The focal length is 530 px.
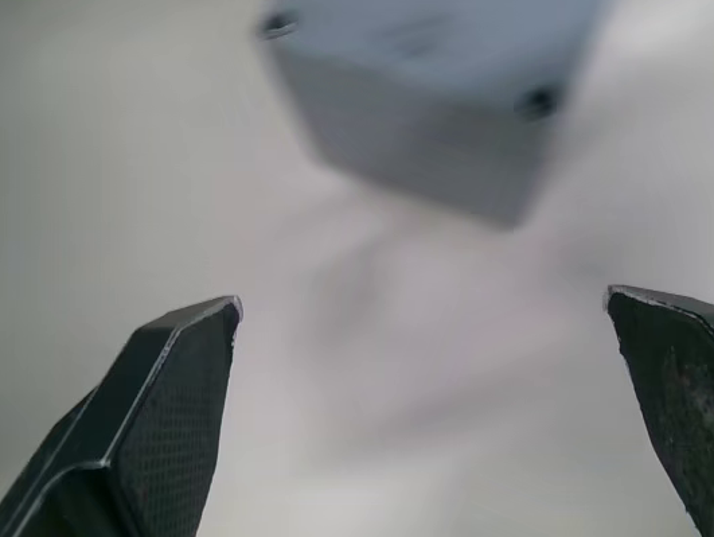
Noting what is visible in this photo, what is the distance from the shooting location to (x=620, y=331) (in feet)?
0.311

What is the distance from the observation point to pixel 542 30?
10.5 centimetres

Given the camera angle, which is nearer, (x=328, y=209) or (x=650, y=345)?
(x=650, y=345)

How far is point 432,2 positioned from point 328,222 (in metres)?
0.070

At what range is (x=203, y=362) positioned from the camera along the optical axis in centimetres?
8.3

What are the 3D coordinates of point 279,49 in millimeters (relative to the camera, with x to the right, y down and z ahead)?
(-17, -49, 117)

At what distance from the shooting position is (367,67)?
110mm

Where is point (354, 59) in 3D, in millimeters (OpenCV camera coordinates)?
(-1, -44, 110)

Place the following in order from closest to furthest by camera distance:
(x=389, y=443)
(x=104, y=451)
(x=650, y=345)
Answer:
(x=104, y=451) → (x=650, y=345) → (x=389, y=443)

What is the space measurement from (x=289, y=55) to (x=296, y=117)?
2.05 inches

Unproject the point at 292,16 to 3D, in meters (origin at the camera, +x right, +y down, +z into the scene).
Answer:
(-0.014, -0.056, 0.117)

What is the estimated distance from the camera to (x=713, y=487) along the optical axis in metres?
0.068

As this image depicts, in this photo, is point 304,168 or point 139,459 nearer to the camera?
point 139,459

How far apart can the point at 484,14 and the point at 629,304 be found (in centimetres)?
6.5

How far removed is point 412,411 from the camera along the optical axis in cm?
13.8

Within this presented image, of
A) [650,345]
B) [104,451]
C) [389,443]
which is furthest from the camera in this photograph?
[389,443]

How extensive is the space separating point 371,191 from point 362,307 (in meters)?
0.036

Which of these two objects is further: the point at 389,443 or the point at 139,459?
the point at 389,443

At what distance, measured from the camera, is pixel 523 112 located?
10.2 cm

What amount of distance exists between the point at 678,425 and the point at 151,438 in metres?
0.075

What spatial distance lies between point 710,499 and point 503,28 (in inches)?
3.59

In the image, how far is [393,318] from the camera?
0.147 meters

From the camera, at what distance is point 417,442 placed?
0.443ft
